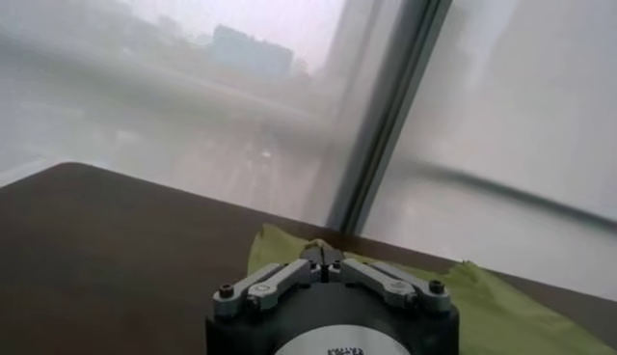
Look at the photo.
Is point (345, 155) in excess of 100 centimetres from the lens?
No

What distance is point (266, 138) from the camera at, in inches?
28.0

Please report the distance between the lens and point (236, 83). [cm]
66.7

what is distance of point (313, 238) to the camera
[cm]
53.4

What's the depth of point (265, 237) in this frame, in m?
0.488

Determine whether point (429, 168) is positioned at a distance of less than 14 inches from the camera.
No

